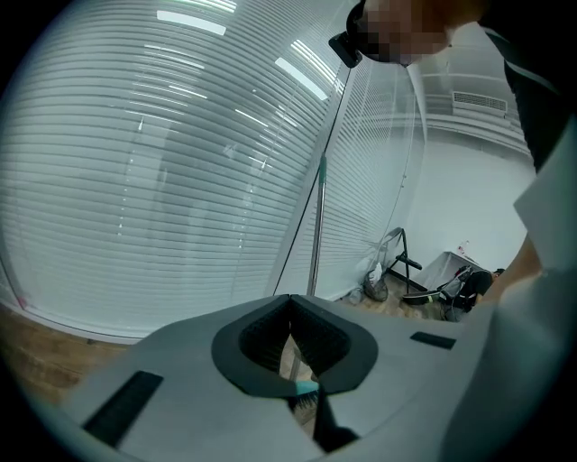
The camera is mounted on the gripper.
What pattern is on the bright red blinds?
The blinds are white, with plain horizontal slats.
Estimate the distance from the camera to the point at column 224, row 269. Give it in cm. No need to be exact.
Relative to the camera, the point at column 224, row 269 sits at a depth of 36 centimetres.
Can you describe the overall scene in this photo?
This is a wide, fisheye view of a room with a wood-look floor and large windows or glass panels covered by white blinds. A gripper with dark jaws fills the lower part of the view, with a long-handled tool beyond it. At the right, part of a person is visible with their face blurred, and some items sit on the floor near a white wall.
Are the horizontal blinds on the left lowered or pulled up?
The blinds are lowered.
